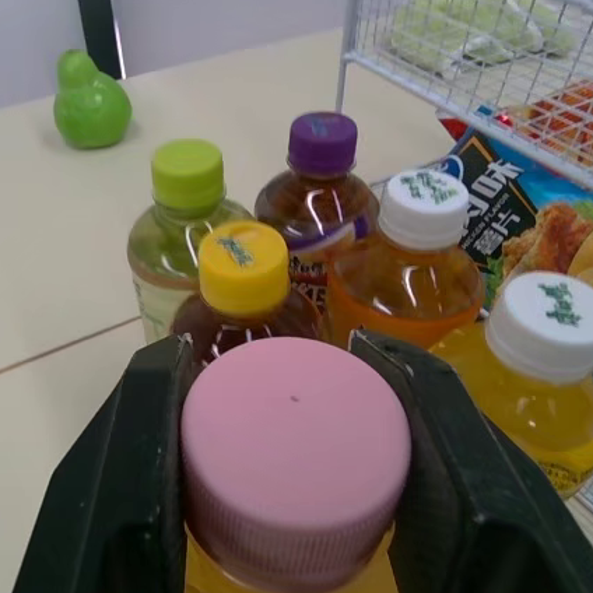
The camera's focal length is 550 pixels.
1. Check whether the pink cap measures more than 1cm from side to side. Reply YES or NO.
YES.
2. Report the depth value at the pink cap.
7.2cm.
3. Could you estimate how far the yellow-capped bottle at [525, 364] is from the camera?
15.5cm.
